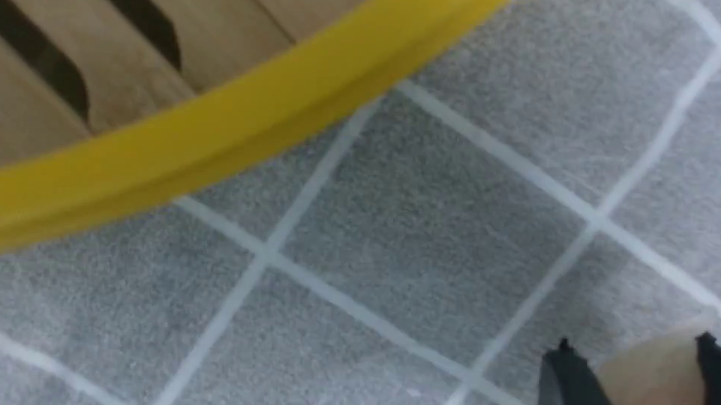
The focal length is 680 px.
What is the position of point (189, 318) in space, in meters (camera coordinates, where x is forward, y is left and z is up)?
(0.127, 0.032, -0.022)

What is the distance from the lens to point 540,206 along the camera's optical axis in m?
0.13

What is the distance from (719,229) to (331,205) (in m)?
0.08

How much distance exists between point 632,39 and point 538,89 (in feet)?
0.06

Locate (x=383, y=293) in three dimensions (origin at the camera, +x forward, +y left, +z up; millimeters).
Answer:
(130, -4, -18)

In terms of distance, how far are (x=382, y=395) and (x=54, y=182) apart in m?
0.07

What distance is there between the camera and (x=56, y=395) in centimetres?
12.7

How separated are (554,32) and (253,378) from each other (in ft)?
0.28

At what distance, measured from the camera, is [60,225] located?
108 millimetres

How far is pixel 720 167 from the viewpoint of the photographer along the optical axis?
133mm

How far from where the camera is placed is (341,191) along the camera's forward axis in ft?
0.41

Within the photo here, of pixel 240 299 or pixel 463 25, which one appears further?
pixel 240 299

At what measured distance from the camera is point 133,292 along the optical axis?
12.5 cm

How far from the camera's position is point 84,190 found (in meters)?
0.11

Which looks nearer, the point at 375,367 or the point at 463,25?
the point at 463,25

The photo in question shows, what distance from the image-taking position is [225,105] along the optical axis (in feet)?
0.34

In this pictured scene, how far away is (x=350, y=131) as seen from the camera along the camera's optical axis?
12.5 cm

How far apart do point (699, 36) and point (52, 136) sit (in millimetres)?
119

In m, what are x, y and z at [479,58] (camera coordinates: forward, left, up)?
(0.124, -0.022, 0.026)

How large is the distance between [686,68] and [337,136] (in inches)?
2.63
